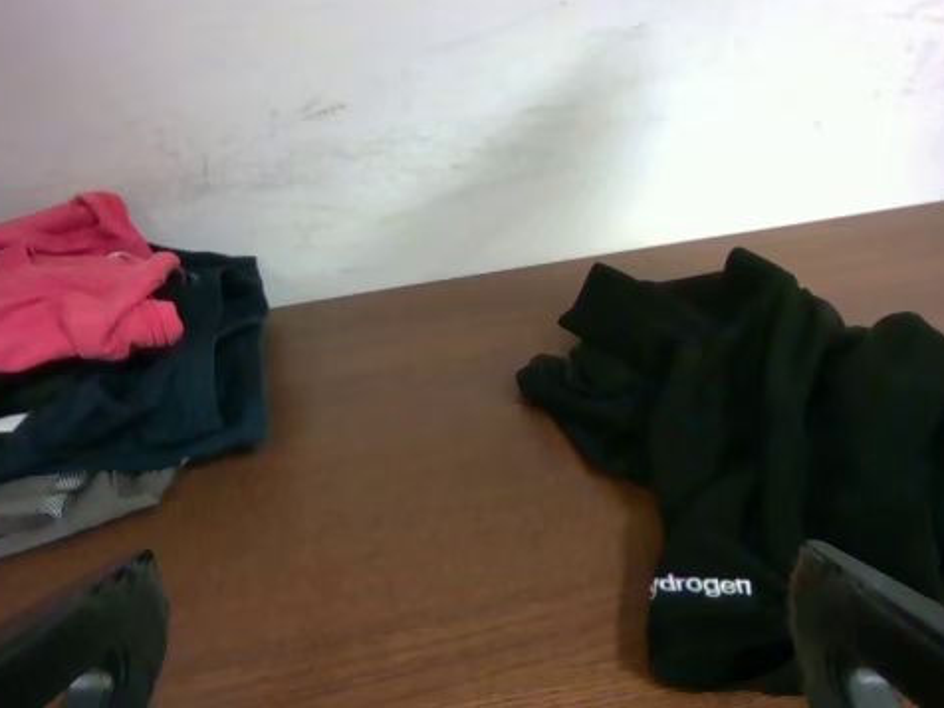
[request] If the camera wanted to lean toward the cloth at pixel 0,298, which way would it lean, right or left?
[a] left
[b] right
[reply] [a] left
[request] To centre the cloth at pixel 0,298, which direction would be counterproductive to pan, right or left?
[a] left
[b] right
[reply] [b] right
